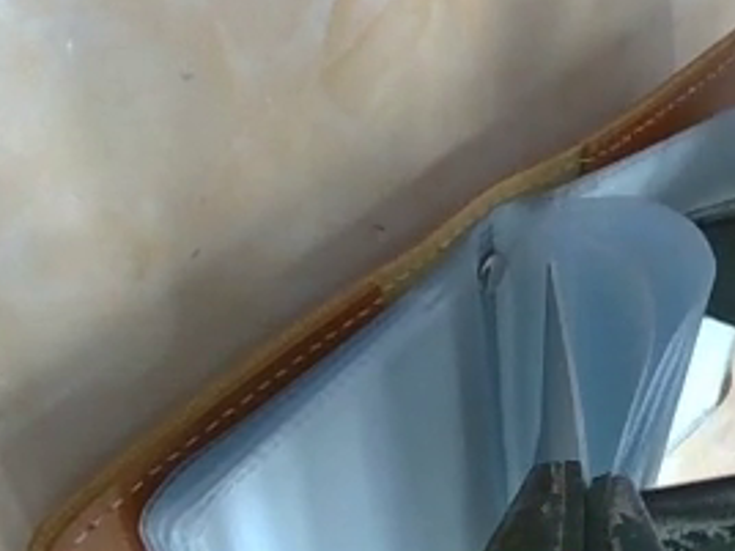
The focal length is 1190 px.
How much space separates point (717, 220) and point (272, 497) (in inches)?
3.40

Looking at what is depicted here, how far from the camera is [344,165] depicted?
0.570 feet

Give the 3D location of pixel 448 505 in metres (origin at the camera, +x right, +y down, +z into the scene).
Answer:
(0.014, 0.038, 0.195)

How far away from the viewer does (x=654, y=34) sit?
223mm

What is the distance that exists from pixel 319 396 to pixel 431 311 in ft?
0.074

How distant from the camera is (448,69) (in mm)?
184

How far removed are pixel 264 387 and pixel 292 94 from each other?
0.040 metres

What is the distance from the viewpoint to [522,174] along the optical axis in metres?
0.203

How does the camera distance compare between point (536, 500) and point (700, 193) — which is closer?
point (536, 500)

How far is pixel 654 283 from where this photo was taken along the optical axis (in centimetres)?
18.3

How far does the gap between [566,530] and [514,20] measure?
0.327 ft

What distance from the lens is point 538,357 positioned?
0.185 m

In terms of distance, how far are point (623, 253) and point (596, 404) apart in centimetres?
2.8

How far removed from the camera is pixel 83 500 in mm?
155

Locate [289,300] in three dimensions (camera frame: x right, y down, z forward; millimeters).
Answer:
(-10, 4, 174)

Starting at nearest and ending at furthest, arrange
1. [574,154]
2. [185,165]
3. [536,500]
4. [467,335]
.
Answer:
[536,500] → [185,165] → [467,335] → [574,154]

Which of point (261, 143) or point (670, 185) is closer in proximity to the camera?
point (261, 143)

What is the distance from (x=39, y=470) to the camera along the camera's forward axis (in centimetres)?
15.2

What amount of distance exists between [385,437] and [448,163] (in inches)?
1.76

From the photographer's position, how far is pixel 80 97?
0.460 feet

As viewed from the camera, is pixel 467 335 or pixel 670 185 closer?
pixel 467 335

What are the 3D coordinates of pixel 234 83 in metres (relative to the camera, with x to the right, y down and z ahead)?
(-0.016, -0.024, 0.155)

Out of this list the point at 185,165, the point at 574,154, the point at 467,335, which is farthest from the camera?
the point at 574,154
